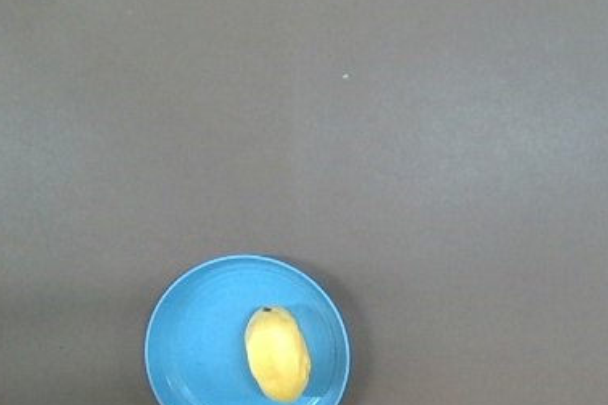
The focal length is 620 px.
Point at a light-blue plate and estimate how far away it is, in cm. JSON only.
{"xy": [206, 389], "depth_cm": 61.6}
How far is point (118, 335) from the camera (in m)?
0.62
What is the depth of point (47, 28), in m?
0.57
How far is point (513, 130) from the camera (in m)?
0.59
